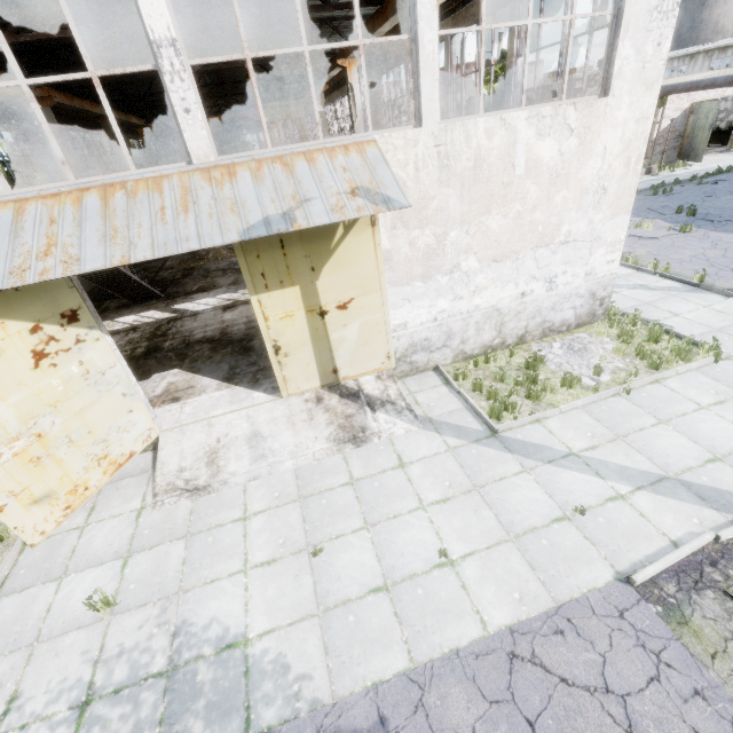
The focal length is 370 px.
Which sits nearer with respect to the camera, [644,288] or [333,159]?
[333,159]

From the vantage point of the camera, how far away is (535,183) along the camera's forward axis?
7.91 m

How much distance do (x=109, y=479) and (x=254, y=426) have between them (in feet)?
9.42

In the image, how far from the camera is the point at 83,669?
4871 mm

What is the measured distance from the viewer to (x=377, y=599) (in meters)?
5.10

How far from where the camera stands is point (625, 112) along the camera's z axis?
7715 mm

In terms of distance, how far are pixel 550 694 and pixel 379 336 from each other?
258 inches

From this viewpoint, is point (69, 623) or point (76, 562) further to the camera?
point (76, 562)

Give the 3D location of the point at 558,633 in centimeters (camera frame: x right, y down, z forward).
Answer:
(235, 328, 449)

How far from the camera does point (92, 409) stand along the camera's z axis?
680 centimetres

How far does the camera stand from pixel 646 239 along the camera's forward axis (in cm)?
1561

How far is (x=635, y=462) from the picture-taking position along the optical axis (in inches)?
252

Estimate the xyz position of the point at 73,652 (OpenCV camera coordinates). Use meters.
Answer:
(-4.04, 3.95, 5.06)

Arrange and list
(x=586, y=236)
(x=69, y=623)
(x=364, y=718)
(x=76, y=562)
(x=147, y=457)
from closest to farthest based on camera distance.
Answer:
(x=364, y=718) < (x=69, y=623) < (x=76, y=562) < (x=147, y=457) < (x=586, y=236)

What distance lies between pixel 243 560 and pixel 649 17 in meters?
12.2

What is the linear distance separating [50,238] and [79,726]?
20.5ft

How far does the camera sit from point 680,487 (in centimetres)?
589

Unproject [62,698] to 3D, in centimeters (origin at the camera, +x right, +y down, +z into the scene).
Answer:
(-384, 419, 463)

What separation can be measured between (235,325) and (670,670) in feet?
42.0

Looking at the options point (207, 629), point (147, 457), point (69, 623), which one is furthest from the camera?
point (147, 457)

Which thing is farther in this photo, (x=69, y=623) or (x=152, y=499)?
(x=152, y=499)

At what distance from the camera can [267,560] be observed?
580 cm

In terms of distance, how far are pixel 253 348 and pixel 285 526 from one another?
6.23m
